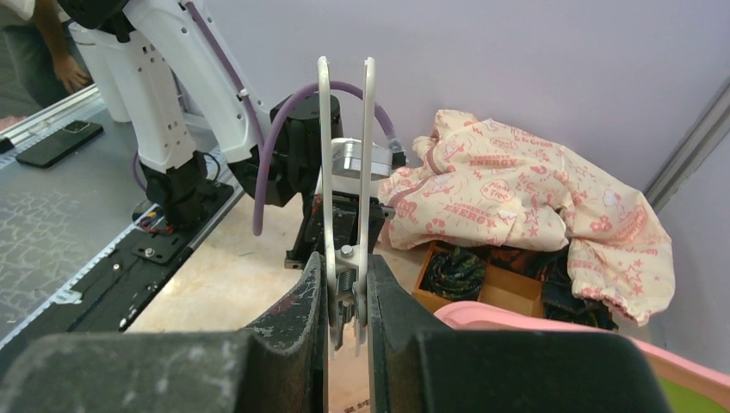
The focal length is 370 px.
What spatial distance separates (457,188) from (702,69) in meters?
0.39

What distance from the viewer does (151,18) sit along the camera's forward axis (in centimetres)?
36.2

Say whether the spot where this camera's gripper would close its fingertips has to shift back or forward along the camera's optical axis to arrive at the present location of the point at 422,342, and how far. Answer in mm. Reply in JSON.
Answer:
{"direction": "back", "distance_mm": 110}

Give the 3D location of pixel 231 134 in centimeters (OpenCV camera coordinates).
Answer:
(-14.7, -8.1, 40.6)

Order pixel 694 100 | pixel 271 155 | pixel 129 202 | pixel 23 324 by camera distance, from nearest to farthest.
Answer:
pixel 271 155, pixel 23 324, pixel 694 100, pixel 129 202

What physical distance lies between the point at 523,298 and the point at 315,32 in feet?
1.91

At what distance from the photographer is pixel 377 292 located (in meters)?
0.10

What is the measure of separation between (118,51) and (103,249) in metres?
0.34

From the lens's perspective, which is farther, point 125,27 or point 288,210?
point 288,210

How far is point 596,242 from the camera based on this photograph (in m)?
0.56

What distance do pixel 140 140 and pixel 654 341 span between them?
79.8 cm

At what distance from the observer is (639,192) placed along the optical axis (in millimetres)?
561

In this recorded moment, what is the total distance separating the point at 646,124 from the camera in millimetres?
598

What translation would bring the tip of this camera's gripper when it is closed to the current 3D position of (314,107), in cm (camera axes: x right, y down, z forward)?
(-4.5, -11.9, 21.5)

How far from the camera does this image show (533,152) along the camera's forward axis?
598 mm

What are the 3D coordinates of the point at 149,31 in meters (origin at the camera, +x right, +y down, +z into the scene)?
(-0.219, -0.180, 0.373)

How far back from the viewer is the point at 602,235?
1.803 feet

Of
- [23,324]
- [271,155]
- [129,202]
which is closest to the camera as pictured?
[271,155]

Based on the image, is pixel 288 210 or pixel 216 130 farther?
pixel 288 210

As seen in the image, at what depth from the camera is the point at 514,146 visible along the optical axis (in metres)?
0.61

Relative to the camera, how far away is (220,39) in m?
0.39

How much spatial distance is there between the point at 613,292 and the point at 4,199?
99.5 cm

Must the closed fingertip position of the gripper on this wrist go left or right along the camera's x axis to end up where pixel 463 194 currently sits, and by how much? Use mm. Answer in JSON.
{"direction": "right", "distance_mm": 144}

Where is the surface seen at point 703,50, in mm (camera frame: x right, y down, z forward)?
(470, -220, 512)

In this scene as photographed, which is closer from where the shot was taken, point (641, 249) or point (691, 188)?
point (641, 249)

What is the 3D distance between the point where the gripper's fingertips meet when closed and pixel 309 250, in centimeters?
21.9

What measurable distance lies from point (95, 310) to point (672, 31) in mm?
900
